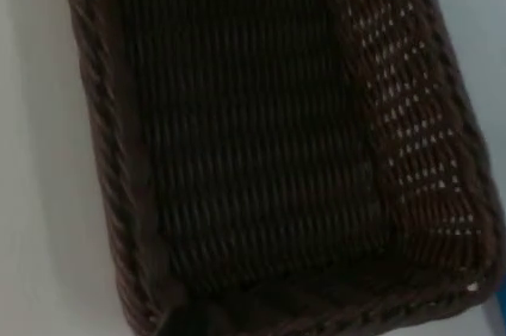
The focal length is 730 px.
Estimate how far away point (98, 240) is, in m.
0.378
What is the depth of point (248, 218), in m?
0.393
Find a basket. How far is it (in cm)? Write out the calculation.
Pixel: (438, 81)
Edges: (91, 120), (452, 50)
Size in pixels = √((452 − 91)² + (120 − 50)²) = 368 px
True size ≈ 18.9 cm
Depth = focal length × true size / size in pixels = 730 × 18.9 / 368 = 37.5 cm
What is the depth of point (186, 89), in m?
0.408
